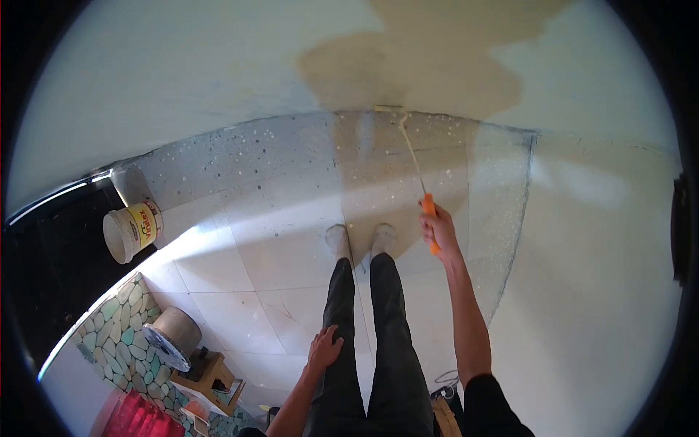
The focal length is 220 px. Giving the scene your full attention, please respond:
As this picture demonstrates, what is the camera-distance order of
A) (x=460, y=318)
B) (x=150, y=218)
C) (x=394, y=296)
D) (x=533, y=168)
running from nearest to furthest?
(x=460, y=318), (x=394, y=296), (x=533, y=168), (x=150, y=218)

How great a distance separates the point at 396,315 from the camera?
64.8 cm

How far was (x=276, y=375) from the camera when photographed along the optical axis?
1533 millimetres

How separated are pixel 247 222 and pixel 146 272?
1.168 meters

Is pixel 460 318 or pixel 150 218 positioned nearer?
pixel 460 318

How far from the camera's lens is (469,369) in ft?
1.039

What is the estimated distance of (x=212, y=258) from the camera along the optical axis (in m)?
1.158

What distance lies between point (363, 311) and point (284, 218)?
55.4 centimetres

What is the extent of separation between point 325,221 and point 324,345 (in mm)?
596

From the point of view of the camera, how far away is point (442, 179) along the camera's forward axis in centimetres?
93.0

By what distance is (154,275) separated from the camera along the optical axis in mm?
1234

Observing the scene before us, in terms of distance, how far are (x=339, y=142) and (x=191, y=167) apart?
32.08 inches

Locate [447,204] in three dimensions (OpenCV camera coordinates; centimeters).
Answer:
(48.2, -12.3, 97.5)

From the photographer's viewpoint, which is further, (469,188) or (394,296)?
(469,188)

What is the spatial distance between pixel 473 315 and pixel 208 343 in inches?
75.20

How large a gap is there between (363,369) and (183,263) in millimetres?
1305

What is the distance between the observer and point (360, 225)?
102.1cm

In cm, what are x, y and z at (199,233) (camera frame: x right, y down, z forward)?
(-85.6, 2.0, 111.3)

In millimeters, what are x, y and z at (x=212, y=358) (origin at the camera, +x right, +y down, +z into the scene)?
(-1138, 1104, 1439)

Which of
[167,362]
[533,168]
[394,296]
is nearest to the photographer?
[394,296]

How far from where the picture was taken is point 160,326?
1071mm

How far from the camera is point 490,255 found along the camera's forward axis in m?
1.065
